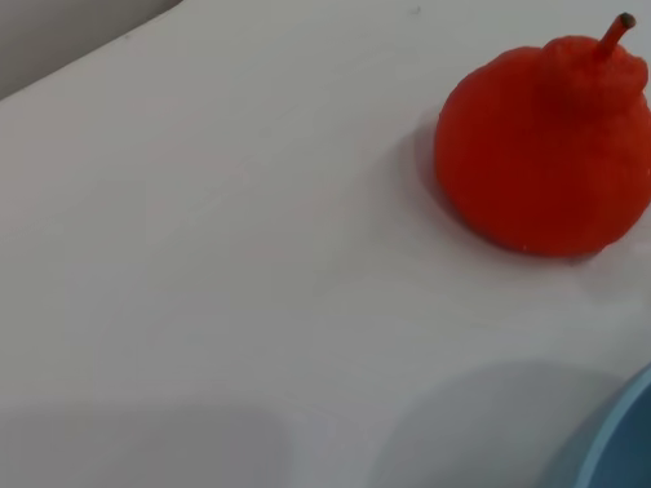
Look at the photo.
Please compare the surface at (320, 62) and the orange-red fruit seen at (550, 147) and say which is nearer to the camera. It may not be in the frame, in which case answer can't see it. orange-red fruit seen at (550, 147)
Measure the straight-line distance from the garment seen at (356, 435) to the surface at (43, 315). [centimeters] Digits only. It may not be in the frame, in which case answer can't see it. can't see it
